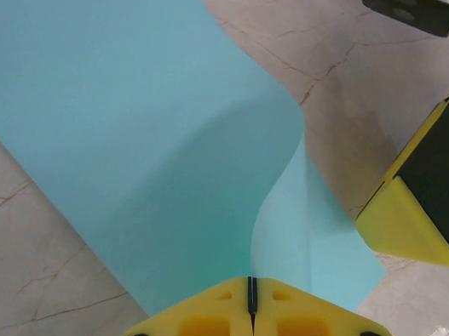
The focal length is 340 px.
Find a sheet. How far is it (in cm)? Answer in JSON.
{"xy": [137, 120], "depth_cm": 12.7}
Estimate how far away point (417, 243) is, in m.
0.12
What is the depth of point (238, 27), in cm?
15.0
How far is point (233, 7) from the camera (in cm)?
15.1
